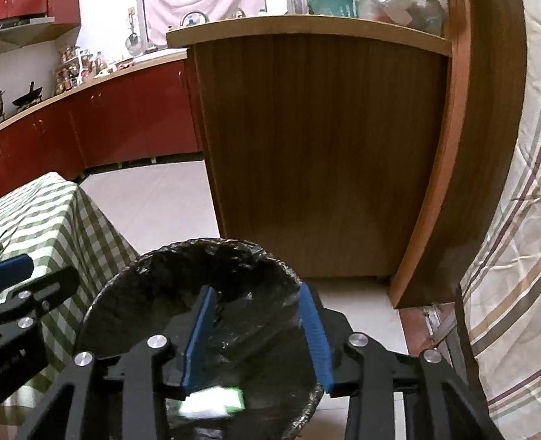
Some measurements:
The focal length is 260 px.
Operator: Camera-to-pixel <131, 270> range, in centimetres? Format: JSON
Robot: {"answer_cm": 23.4}
Operator: Work out how far pixel <250, 340> is from the camera's viewpoint. In centimetres, please. Format: JSON
Robot: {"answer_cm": 23.9}
Operator: Please identify which of pixel <267, 354> and pixel <185, 359> is nearest the camera. Format: JSON
Robot: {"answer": "pixel <185, 359>"}
Operator: Please tell me whether pixel <241, 99> or pixel <123, 42> is farther from the camera. Format: JSON
Robot: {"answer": "pixel <123, 42>"}
